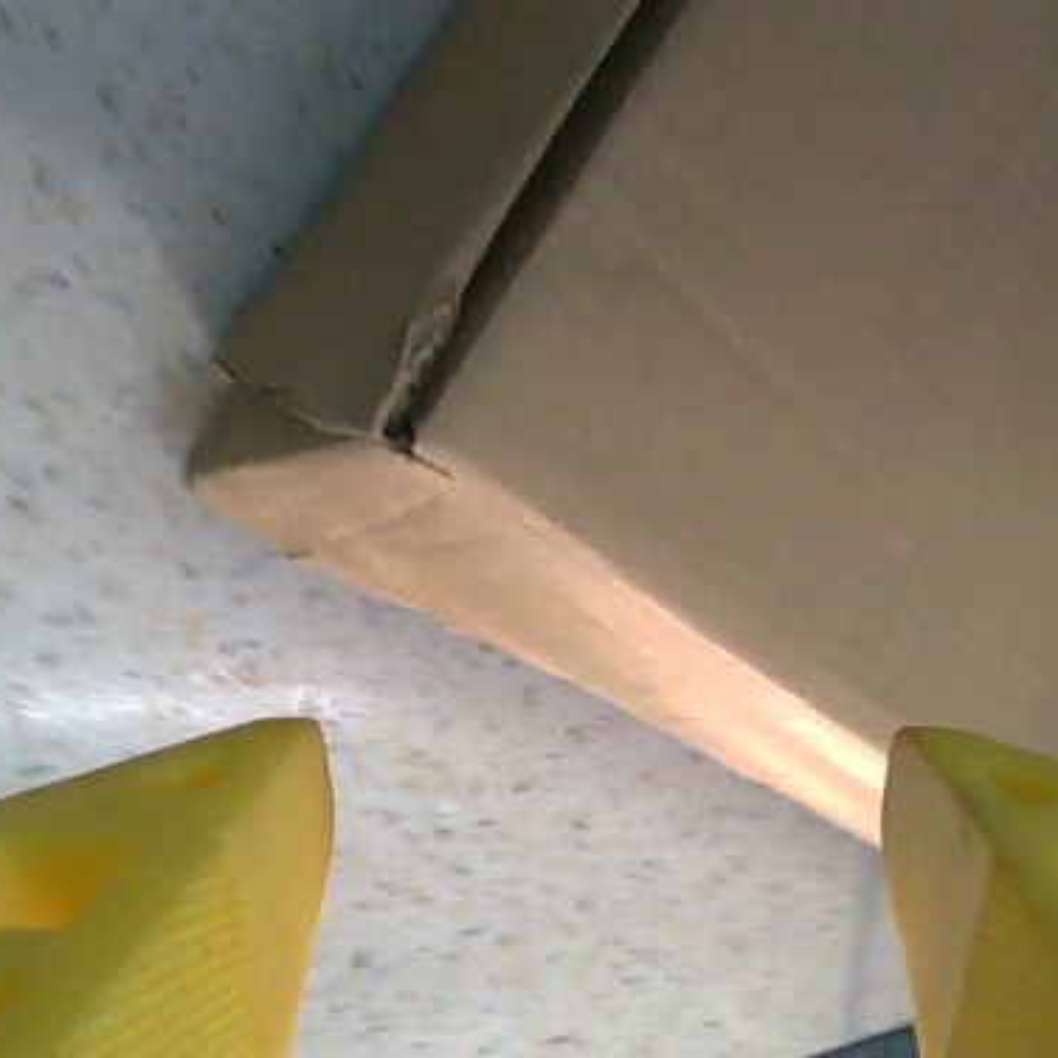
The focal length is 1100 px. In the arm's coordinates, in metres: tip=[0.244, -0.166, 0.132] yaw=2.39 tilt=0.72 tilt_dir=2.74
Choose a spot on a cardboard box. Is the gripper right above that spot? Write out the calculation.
Cardboard box: pixel (749, 347)
Where the gripper would land: (176, 465)
Gap right in the image ≈ 0.080 m
Gap up in the image ≈ 0.017 m
Image right, in the arm's axes = (cos(yaw), sin(yaw)) = (cos(2.39), sin(2.39)) = (-0.731, 0.683)
Image up, in the arm's axes = (-sin(yaw), cos(yaw)) = (-0.683, -0.731)
Move = gap right * image right + gap up * image up = 0.080 * (-0.731, 0.683) + 0.017 * (-0.683, -0.731) = (-0.070, 0.042) m
New position = tip + move = (0.244, -0.166) + (-0.070, 0.042) = (0.174, -0.124) m
Distance to move = sqrt((-0.070)^2 + 0.042^2) = 0.082 m
Lined up (within 0.02 m)? 0.082 >= 0.02, so no
